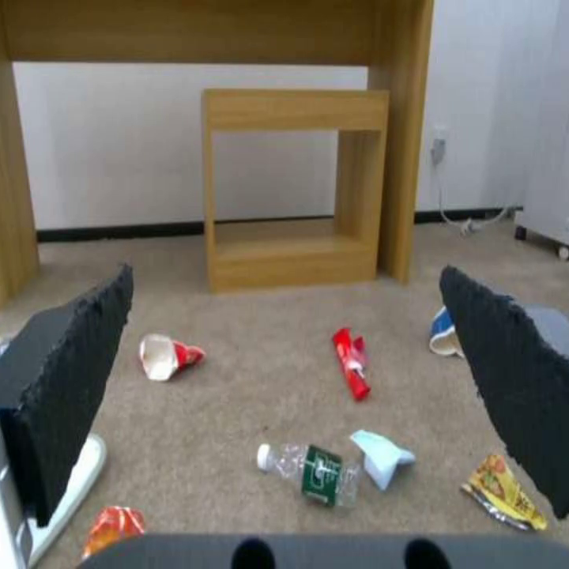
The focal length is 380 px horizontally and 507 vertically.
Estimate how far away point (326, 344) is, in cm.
100.0
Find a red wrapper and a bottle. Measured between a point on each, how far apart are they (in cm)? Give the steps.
Red wrapper: at (351, 350), depth: about 90.2 cm
Bottle: at (327, 480), depth: about 57.6 cm
Difference in the image plane: about 15.8 cm
Depth difference = 90.2 - 57.6 = 32.6 cm
Total distance = sqrt(difference in the image plane^2 + depth difference^2) = sqrt(15.8^2 + 32.6^2) = 36.2 cm
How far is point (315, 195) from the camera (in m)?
1.878
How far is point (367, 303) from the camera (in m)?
1.205
